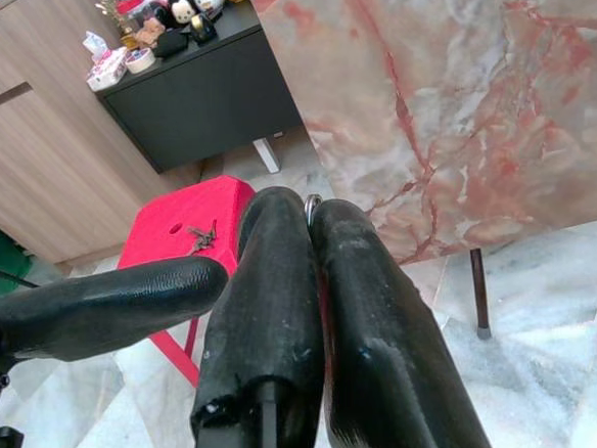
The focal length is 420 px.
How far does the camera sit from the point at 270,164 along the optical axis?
1511 millimetres

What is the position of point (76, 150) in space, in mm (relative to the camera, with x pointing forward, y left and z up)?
(1255, 685, 226)

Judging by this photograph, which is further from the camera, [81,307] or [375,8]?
[375,8]

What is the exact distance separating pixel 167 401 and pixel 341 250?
1242mm

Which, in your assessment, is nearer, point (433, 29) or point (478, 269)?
point (433, 29)

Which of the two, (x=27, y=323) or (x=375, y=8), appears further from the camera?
(x=375, y=8)

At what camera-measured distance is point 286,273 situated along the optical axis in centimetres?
6.4

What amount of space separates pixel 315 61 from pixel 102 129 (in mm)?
904

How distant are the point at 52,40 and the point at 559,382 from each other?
1451mm

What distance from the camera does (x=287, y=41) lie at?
20.73 inches

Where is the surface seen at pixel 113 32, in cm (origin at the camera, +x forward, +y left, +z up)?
(135.3, 61.5, 63.9)

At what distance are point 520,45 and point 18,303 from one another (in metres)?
0.58

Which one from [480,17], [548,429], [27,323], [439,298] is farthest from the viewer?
[439,298]

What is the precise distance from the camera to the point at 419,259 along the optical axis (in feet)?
2.53

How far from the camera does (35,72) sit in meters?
1.06

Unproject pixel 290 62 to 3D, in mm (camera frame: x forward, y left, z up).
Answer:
(544, 10, 213)

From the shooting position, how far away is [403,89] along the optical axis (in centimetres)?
55.8

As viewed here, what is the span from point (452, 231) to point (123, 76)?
1043 mm

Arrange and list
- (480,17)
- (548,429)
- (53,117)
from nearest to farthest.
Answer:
(480,17) < (548,429) < (53,117)

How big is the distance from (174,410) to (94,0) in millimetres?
1281

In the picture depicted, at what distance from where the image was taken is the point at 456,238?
2.402ft

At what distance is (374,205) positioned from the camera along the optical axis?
69.4cm

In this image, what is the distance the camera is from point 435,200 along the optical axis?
0.68 metres
